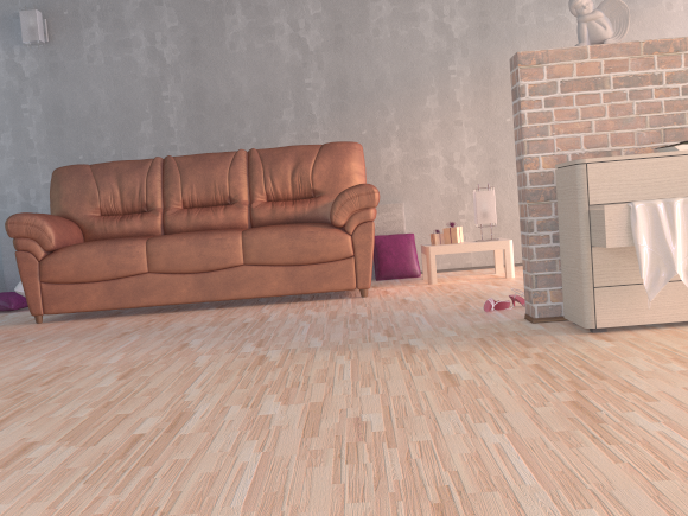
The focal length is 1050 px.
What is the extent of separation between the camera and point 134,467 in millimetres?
2182

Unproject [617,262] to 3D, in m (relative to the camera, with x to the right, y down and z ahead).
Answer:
(0.95, 0.02, 3.71)

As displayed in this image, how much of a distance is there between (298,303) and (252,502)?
4255 millimetres

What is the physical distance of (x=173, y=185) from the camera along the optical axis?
22.2 feet

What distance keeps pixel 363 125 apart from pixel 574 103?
3.74 metres

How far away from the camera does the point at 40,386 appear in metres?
3.52

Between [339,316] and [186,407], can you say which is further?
[339,316]

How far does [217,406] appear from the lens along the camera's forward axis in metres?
2.85

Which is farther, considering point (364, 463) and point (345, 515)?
point (364, 463)

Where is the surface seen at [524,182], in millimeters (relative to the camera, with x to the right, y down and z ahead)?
(706, -294, 4160)

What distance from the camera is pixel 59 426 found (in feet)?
8.97

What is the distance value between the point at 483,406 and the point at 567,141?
1.86 metres

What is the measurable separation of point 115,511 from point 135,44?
6.36m

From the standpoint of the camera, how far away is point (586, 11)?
4.19 meters

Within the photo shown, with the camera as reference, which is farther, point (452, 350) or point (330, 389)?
point (452, 350)

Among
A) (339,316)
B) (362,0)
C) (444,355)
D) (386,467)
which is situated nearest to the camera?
(386,467)

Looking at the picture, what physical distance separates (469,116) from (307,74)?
1217 mm

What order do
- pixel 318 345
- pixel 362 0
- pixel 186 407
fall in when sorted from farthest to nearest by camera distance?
pixel 362 0 → pixel 318 345 → pixel 186 407

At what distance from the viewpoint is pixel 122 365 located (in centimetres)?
388

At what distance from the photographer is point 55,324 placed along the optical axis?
5986mm

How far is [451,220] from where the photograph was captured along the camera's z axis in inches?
307

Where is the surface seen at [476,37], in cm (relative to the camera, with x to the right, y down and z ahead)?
(95, -159, 775)

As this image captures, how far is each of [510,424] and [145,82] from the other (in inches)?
236
